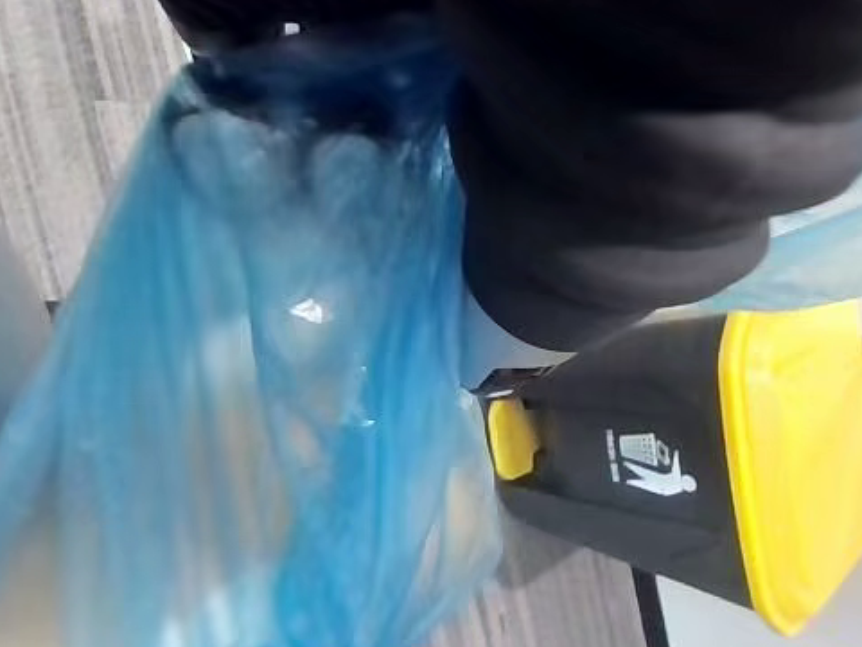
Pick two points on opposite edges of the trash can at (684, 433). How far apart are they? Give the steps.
Physical size ≈ 28.7 cm
Edges: (672, 322), (702, 588)
Size in the image = √((702 - 672)² + (588 - 322)²) = 268 px
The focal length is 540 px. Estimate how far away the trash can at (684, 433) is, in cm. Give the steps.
Depth = focal length · physical size / size in the image = 540 · 28.7 / 268 = 57.8 cm
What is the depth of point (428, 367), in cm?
9.9
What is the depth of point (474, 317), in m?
0.094
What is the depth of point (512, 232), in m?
0.072
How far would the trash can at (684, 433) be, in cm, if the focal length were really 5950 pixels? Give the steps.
Depth = focal length · physical size / size in the image = 5950 · 28.7 / 268 = 637.2 cm
